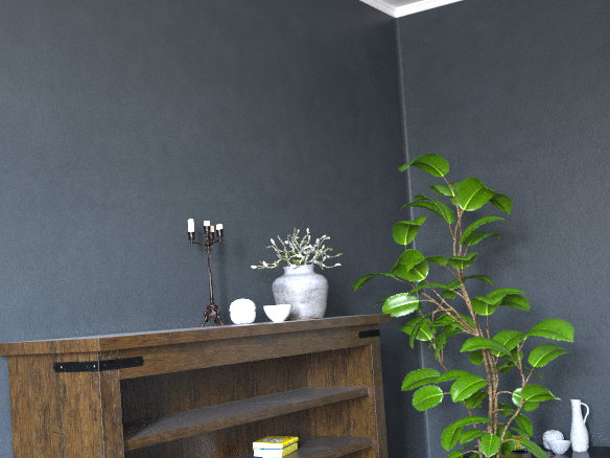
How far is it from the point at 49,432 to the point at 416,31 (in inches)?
148

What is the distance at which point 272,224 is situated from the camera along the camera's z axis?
4376 millimetres

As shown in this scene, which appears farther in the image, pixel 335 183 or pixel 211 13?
pixel 335 183

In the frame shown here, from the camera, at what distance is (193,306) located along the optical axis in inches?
149

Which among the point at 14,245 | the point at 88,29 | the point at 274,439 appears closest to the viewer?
the point at 14,245

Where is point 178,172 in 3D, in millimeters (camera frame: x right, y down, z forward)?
(-523, -235, 3805)

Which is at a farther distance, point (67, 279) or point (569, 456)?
point (569, 456)

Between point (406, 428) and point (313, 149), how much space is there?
175cm

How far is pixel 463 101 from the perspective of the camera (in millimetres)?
5566

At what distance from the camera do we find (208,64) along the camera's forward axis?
4.07 metres

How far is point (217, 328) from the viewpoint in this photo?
3138 millimetres

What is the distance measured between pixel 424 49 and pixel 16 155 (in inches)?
128

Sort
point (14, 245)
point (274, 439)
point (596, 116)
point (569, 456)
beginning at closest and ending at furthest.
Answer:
point (14, 245) → point (274, 439) → point (569, 456) → point (596, 116)

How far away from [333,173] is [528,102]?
1.24 metres

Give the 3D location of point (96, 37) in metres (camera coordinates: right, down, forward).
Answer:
(-0.78, -0.72, 3.47)

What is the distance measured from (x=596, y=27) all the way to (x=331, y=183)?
65.5 inches

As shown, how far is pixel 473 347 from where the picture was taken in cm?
411

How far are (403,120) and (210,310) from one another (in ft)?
8.17

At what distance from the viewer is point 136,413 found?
3357 millimetres

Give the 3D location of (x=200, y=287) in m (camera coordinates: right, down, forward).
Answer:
(-0.44, 0.24, 3.85)

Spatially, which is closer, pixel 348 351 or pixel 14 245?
pixel 14 245

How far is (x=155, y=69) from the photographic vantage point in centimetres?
375

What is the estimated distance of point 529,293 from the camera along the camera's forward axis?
5.32m
